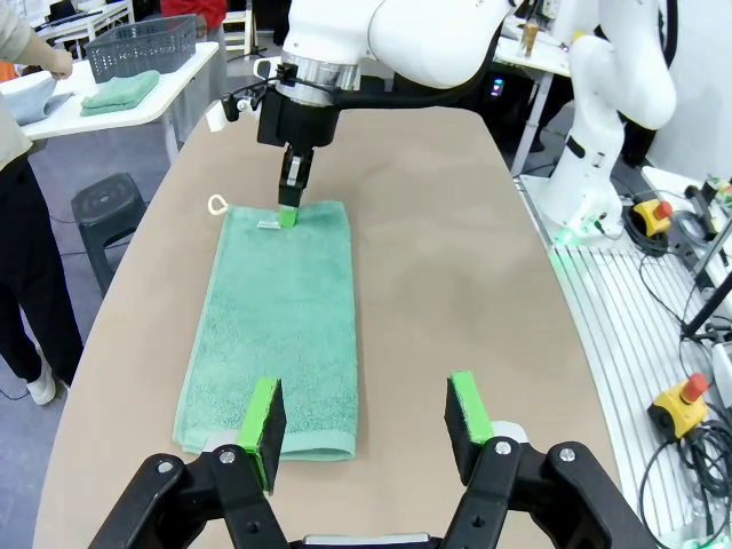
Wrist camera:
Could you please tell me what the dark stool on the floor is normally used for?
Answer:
Sitting on
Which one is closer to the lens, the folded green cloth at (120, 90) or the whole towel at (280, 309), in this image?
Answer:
the whole towel
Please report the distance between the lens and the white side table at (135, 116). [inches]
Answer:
approximately 31.4in
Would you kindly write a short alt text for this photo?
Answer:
A white robot arm with a black gripper reaches down to a green towel laid flat on a tan table in a workspace.
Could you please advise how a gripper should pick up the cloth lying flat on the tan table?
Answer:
Pinch it gently by an edge or corner and lift slowly so it doesn't bunch up.
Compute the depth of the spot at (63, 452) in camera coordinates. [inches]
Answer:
approximately 12.7in
